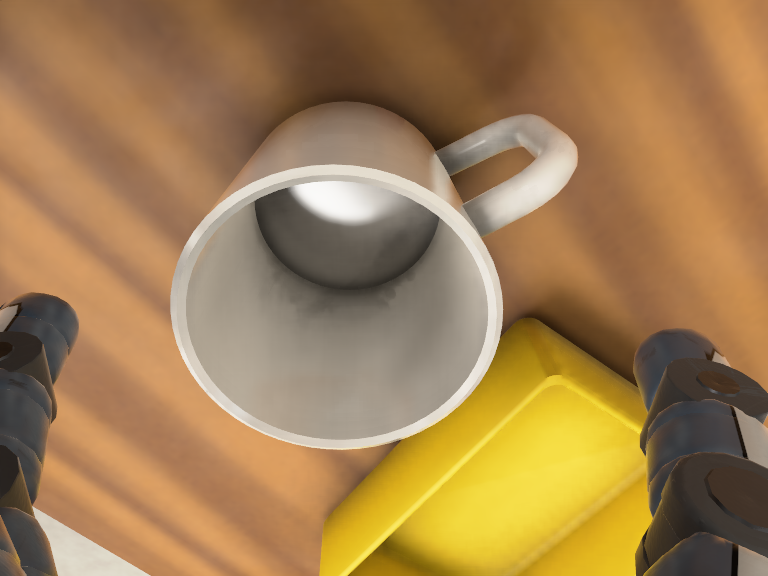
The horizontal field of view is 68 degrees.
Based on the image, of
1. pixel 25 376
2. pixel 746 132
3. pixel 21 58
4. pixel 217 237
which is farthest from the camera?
pixel 746 132

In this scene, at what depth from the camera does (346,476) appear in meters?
0.32

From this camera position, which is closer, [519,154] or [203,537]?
[519,154]

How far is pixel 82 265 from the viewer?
9.95 inches

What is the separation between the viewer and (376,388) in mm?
193

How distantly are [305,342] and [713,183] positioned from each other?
186 millimetres

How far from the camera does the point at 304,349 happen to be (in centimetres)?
20.9

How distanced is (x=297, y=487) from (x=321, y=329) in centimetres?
13.9

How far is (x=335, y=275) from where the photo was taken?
252 mm

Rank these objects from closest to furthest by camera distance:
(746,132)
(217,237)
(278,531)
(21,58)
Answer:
(217,237), (21,58), (746,132), (278,531)

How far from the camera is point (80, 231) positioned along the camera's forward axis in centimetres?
24.5

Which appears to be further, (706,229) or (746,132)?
(706,229)

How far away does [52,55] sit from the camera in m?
0.21

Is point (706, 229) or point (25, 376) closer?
point (25, 376)

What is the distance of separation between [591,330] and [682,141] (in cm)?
9.5

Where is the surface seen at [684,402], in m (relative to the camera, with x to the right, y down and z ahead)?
(0.059, 0.022, 0.110)

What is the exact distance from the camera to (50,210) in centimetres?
24.0

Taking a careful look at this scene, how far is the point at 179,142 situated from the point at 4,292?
0.11 m

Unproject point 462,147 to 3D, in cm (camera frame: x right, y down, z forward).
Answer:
(2.9, -5.1, 20.5)

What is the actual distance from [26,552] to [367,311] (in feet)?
0.56

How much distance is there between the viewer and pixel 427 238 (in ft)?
0.80

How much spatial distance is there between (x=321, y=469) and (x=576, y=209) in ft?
0.63

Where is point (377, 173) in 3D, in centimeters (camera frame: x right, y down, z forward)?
(-0.2, -2.7, 13.4)
